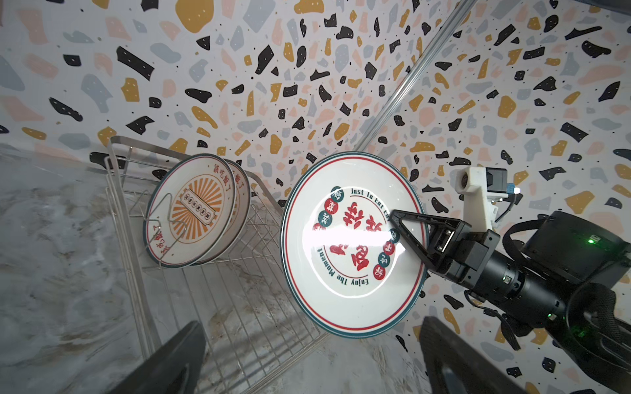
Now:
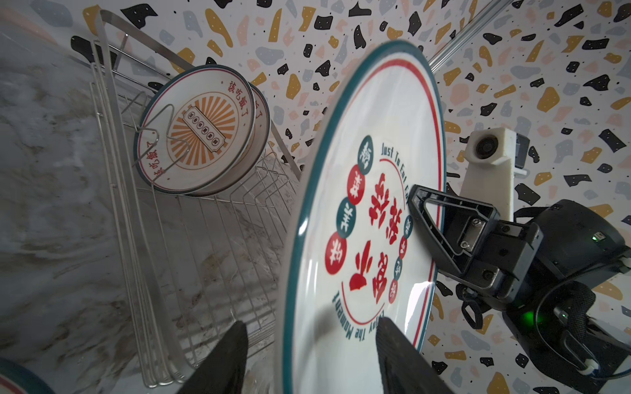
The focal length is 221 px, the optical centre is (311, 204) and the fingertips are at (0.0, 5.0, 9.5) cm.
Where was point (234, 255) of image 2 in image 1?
[236, 309]
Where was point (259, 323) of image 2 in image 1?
[264, 371]
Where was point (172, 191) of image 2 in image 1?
[176, 265]
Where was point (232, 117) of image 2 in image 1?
[219, 193]
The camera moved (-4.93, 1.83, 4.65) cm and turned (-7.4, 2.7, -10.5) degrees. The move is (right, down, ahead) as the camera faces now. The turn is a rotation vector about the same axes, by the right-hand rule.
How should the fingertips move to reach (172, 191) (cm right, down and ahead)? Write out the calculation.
Same point in image 1: (176, 265)
Lens distortion: small, but non-square pixels can throw off triangulation
Depth by eye ≈ 25.7 cm
Right of the camera = (x − centre x) × depth ÷ focal length = (172 − 311) × 25.7 ÷ 221 = -16.2 cm
Down from the camera = (y − centre y) × depth ÷ focal length = (191 − 204) × 25.7 ÷ 221 = -1.5 cm
Offset = (right, down, depth) − fingertips = (-16.2, -1.5, 25.7) − (0.0, 5.0, 9.5) = (-16.2, -6.5, 16.2) cm
Would closing now pinch that exact spot? no
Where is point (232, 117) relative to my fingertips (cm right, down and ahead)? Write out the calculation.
Same point in image 1: (219, 193)
Lens distortion: small, but non-square pixels can throw off triangulation
Depth by eye ≈ 27.9 cm
Right of the camera ≈ -10.1 cm
Down from the camera ≈ -10.4 cm
Offset = (right, down, depth) − fingertips = (-10.1, -10.4, 27.9) − (0.0, 5.0, 9.5) = (-10.1, -15.4, 18.4) cm
Would closing now pinch that exact spot? no
